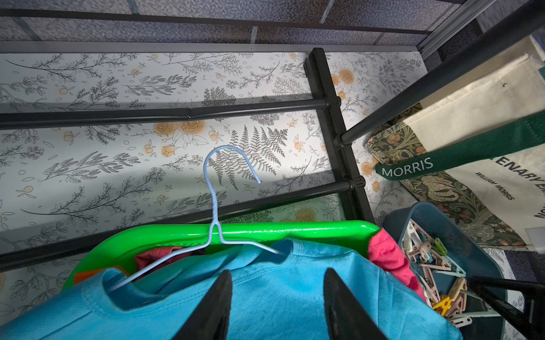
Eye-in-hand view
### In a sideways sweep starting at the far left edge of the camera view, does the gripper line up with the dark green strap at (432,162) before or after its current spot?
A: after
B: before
A

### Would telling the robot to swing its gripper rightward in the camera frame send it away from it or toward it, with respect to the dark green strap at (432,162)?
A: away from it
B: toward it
B

